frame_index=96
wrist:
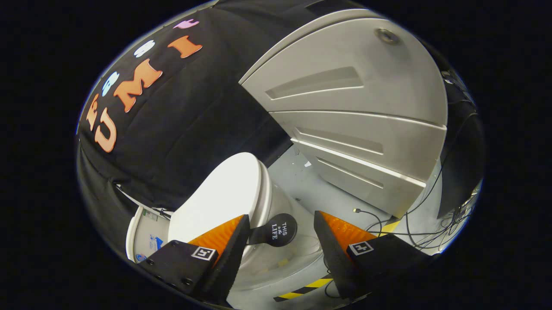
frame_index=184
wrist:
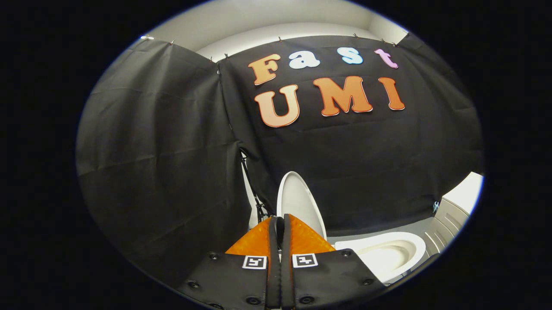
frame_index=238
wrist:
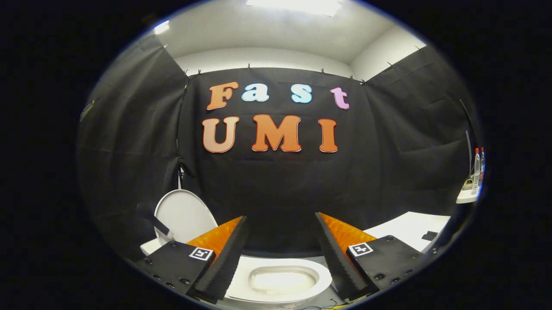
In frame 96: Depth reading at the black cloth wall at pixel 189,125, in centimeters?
74.3 cm
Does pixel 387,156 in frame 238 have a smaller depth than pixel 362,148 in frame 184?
no
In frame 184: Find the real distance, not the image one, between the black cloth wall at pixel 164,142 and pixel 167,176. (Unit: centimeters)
21.7 cm
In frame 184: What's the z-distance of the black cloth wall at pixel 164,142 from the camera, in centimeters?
58.2 cm
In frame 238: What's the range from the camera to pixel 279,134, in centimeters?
112.1 cm
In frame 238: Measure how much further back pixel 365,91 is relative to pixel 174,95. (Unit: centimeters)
37.6 cm
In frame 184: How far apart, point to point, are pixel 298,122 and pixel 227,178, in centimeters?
71.0 cm
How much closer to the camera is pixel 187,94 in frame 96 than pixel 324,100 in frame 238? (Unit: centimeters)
53.3 cm
